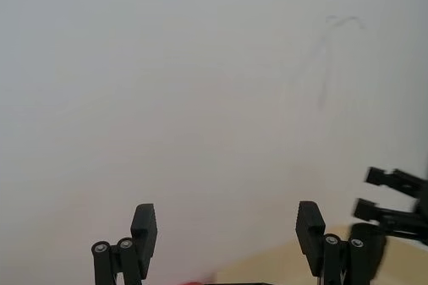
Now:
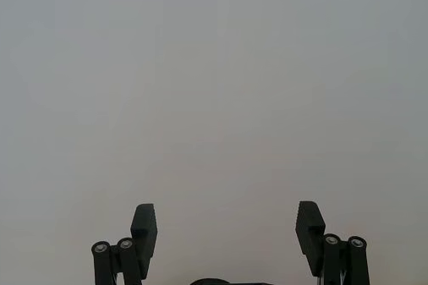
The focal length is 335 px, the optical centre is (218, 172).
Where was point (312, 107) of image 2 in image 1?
[110, 63]
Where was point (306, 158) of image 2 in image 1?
[108, 125]
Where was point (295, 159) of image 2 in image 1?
[94, 126]
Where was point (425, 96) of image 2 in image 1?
[240, 62]
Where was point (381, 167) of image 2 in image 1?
[198, 135]
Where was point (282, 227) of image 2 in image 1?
[85, 207]
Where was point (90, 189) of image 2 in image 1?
out of view
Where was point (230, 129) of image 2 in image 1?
out of view
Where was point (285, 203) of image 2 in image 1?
[86, 179]
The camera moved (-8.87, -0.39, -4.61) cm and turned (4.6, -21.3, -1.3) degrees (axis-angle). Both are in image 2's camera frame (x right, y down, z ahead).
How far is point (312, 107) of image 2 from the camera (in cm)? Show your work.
Match in image 1: (110, 63)
Lens distortion: small
With the camera's turn undone = (110, 63) rotated by (-4.6, 21.3, 1.3) degrees = (241, 96)
Parallax in x = 241 - 312 = -71 px
Pixels from centre = 241 - 218 = 23 px
Depth = (focal length * move right - pixels from centre * move ahead) / parallax = (335 * (-8.87) - 23 * (-4.61)) / (-71) = (-2971.45 - (-106.03)) / (-71) = -2865.42 / (-71) = 40.4 cm
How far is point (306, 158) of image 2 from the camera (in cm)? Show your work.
Match in image 1: (108, 125)
Lens distortion: small
With the camera's turn undone = (108, 125) rotated by (-4.6, 21.3, 1.3) degrees = (237, 153)
Parallax in x = 237 - 306 = -69 px
Pixels from centre = 237 - 218 = 19 px
Depth = (focal length * move right - pixels from centre * move ahead) / parallax = (335 * (-8.87) - 19 * (-4.61)) / (-69) = (-2971.45 - (-87.59)) / (-69) = -2883.86 / (-69) = 41.8 cm
